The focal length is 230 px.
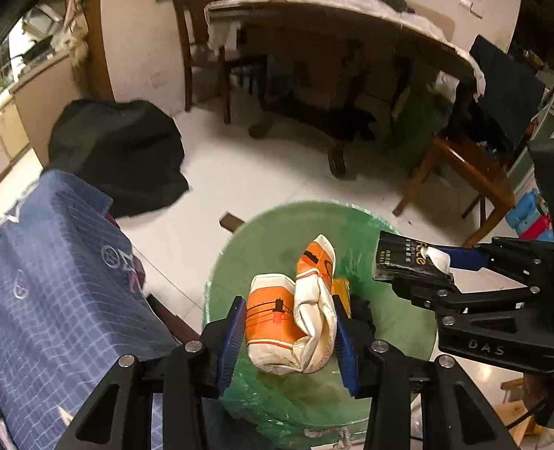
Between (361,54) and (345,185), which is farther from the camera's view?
(345,185)

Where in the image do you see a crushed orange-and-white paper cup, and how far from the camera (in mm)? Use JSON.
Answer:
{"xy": [288, 317], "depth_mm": 102}

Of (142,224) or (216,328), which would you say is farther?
(142,224)

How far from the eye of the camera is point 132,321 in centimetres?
19.8

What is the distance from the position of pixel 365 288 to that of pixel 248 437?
0.847ft

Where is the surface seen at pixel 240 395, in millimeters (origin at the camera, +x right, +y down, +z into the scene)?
(-32, 136, 150)

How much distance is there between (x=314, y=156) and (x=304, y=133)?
0.23 metres

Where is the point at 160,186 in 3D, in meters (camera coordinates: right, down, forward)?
(-0.509, -0.174, 0.925)

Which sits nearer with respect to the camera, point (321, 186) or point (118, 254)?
point (118, 254)

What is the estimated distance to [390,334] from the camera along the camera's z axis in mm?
253

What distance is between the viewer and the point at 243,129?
4.282 ft

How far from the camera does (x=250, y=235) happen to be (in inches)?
10.27

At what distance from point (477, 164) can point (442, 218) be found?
1.458ft

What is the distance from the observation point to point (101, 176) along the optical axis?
2.455 ft

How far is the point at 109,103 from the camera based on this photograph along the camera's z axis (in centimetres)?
91.9

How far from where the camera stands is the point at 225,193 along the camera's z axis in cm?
97.4

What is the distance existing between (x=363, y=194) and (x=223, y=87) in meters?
0.99

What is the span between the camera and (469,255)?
0.14 meters
